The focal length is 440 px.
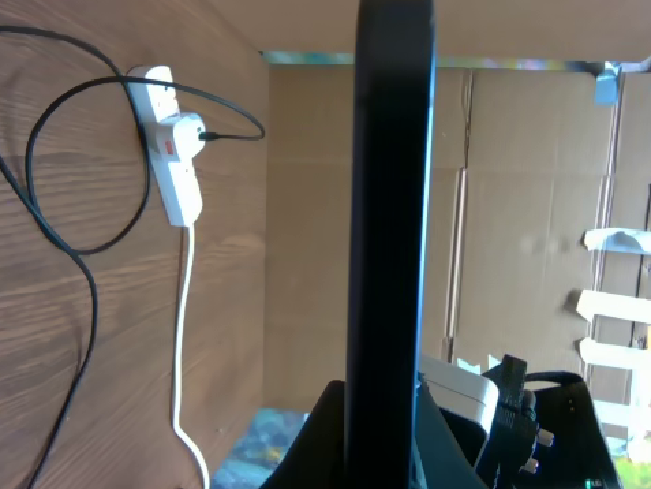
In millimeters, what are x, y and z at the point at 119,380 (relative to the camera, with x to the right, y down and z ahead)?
(-239, 158, 532)

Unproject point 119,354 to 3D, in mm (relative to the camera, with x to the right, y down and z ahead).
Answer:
(-238, 127, 529)

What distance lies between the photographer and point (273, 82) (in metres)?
1.01

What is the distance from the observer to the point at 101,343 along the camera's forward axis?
1.637 feet

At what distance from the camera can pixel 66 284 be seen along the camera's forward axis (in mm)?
443

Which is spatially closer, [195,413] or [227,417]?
[195,413]

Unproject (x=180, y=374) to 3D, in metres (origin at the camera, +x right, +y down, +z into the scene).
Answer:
(-0.216, 0.196, 0.681)

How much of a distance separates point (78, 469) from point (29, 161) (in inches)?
12.31

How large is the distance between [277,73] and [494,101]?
48.4 centimetres

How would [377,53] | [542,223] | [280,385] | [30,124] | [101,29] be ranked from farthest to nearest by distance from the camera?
[280,385]
[542,223]
[101,29]
[30,124]
[377,53]

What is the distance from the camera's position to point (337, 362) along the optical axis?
3.482ft

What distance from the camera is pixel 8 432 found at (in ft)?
1.28

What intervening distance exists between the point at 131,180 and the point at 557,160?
829 mm

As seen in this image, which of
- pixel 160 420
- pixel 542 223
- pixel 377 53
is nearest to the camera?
pixel 377 53

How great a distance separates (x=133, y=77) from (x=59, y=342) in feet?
0.93

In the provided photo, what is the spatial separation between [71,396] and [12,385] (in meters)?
0.07

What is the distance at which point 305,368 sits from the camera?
1.08 m

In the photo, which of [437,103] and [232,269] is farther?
[437,103]

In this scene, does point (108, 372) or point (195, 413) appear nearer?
point (108, 372)

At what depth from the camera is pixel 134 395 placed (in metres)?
0.56

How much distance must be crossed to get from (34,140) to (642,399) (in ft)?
3.92

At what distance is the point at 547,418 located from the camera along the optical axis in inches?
9.46

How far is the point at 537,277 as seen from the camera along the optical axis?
3.133 ft
